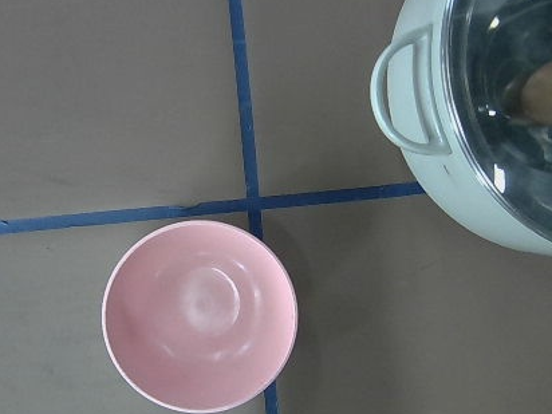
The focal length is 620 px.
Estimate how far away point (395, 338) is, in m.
0.486
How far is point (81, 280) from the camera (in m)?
0.475
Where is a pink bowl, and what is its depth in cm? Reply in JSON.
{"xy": [200, 315], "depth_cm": 47.0}
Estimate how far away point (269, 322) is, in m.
0.451
